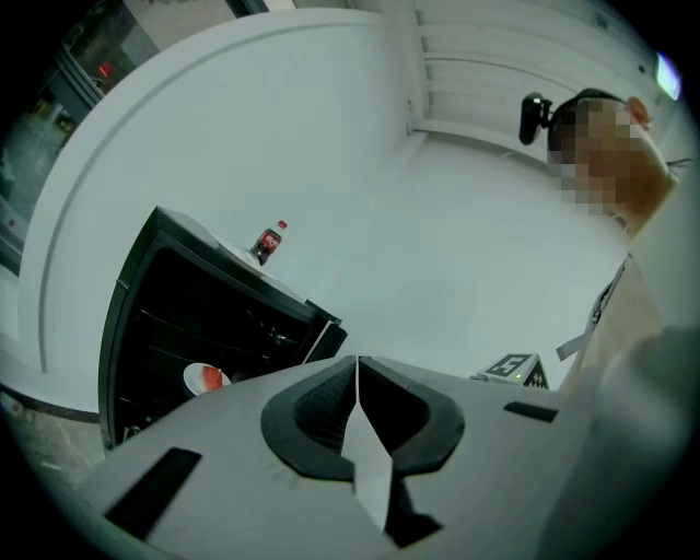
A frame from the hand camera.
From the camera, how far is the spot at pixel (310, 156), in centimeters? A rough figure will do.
approximately 63 centimeters

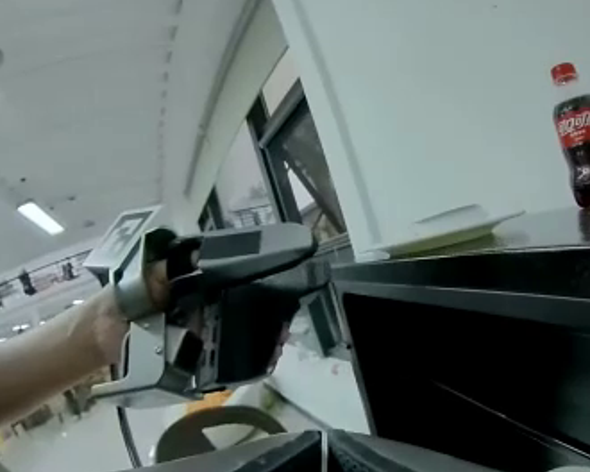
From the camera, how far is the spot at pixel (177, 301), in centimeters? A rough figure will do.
approximately 18 centimeters

